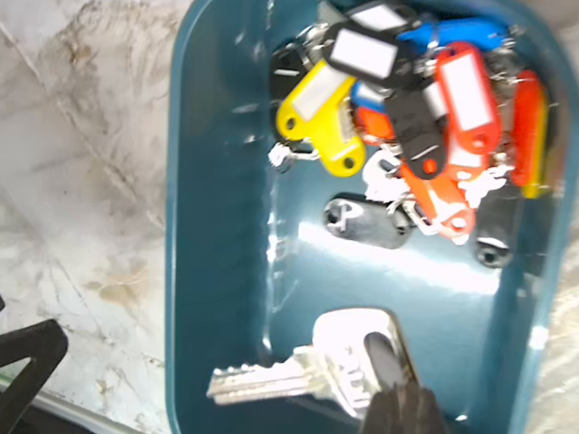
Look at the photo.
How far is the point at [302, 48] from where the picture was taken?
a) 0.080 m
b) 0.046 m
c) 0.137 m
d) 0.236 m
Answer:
d
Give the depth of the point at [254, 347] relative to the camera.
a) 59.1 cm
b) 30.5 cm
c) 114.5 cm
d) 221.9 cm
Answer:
b
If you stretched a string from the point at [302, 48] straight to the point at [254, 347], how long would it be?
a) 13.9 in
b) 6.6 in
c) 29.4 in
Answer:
b
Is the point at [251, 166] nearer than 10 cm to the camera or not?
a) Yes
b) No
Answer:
b
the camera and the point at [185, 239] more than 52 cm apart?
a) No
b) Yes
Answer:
a
